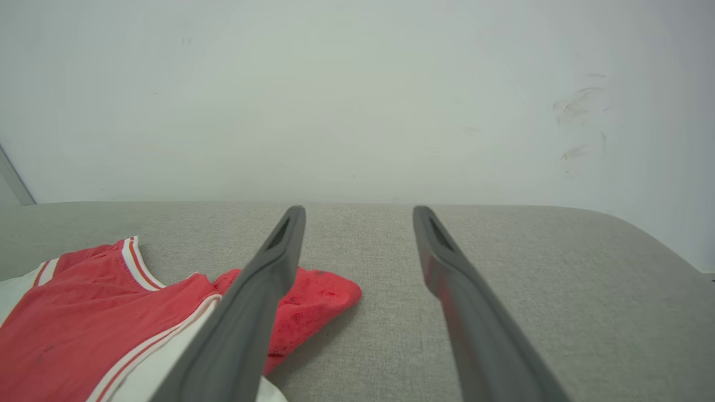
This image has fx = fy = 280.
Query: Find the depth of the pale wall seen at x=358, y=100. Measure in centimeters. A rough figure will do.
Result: 52cm.
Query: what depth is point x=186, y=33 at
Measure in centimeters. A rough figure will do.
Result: 50cm.
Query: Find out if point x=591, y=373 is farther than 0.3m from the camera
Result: No.
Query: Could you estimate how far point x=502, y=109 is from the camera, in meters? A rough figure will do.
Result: 0.50m.
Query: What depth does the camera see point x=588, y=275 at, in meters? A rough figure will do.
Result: 0.26m.
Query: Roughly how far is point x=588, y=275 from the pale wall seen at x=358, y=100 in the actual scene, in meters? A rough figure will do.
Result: 0.44m.
